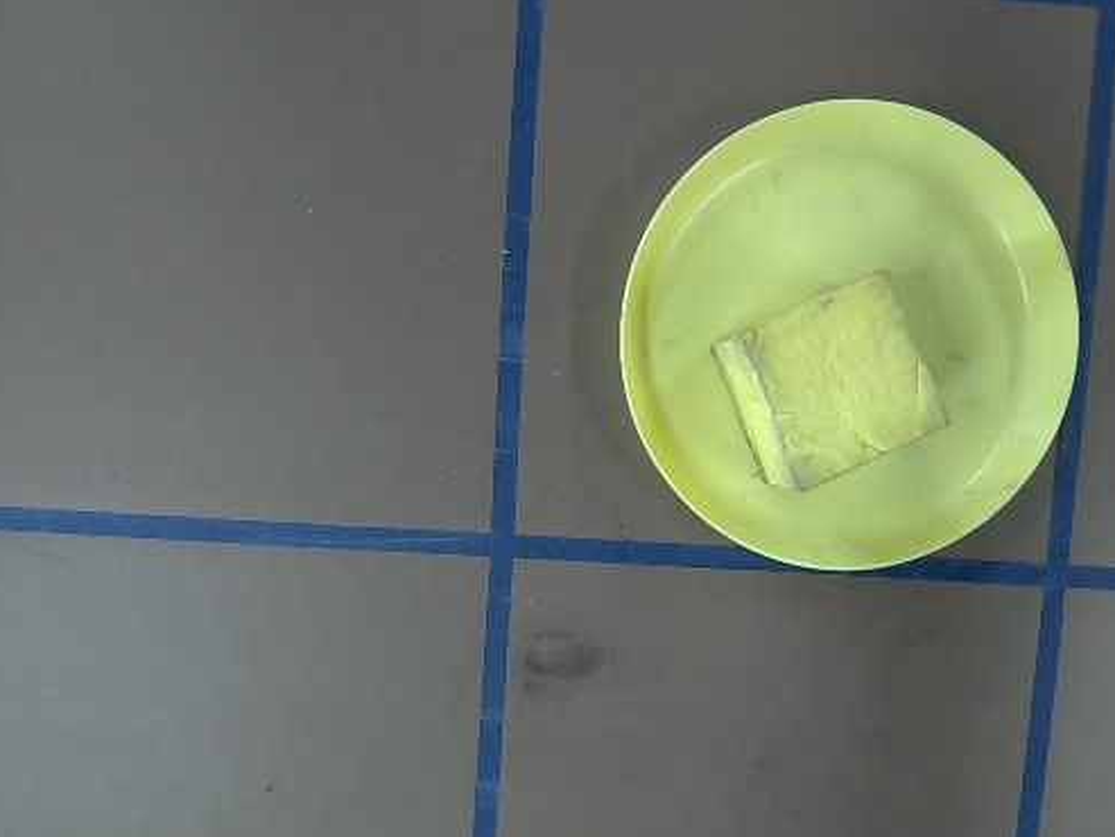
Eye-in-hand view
The yellow plate located at (828, 193) has a depth from the camera of 0.43 m.
The physical width of the yellow plate located at (828, 193) comes out to 0.19 m.
